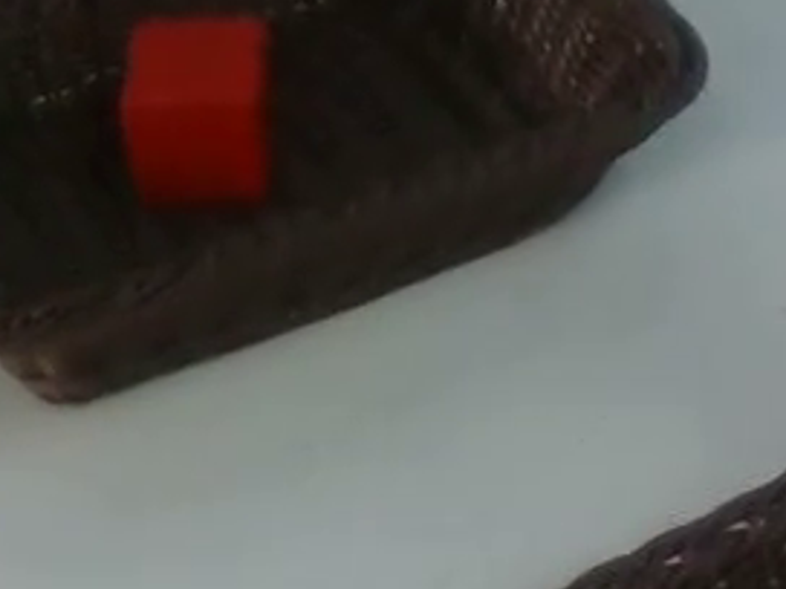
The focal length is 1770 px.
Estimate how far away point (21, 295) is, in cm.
65.0
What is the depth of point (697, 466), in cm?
58.8
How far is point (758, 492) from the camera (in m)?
0.50
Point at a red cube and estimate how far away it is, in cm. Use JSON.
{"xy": [195, 105], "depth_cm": 63.0}
